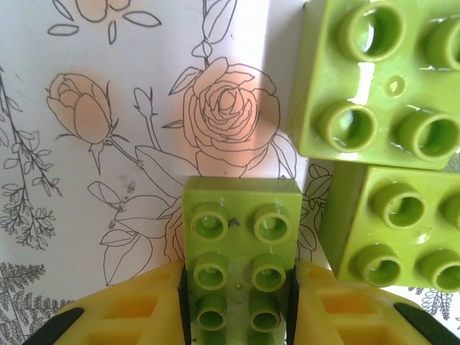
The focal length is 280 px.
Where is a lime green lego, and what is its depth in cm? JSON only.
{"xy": [241, 221], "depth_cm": 7.5}
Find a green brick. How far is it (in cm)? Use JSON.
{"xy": [390, 229], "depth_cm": 6.5}
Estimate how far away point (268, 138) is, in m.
0.076
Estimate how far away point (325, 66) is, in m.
0.054
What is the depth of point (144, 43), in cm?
6.8
